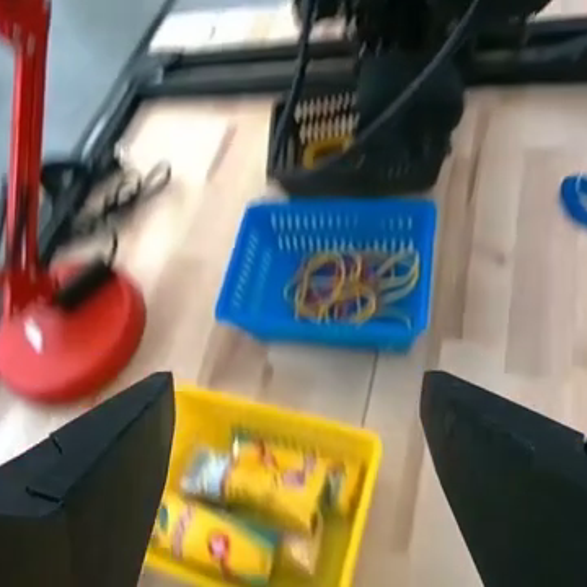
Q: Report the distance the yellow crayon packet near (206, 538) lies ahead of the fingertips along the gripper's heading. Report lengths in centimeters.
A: 15.5 cm.
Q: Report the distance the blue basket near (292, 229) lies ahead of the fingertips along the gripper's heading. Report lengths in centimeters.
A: 34.7 cm.
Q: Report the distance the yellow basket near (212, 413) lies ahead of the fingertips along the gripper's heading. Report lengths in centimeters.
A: 22.8 cm.
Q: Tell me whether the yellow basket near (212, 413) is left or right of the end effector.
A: Left.
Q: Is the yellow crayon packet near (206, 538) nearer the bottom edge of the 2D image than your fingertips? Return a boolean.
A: True.
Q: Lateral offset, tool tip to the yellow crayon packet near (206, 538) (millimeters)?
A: Left by 39 mm.
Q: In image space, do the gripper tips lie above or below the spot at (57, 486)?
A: Above.
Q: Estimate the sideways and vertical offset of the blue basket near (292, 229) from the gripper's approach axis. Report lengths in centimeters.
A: Right by 2.2 cm, down by 4.3 cm.
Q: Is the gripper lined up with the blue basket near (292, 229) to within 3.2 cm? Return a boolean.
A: False
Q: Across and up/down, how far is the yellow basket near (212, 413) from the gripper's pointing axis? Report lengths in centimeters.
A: Left by 3.9 cm, down by 14.9 cm.
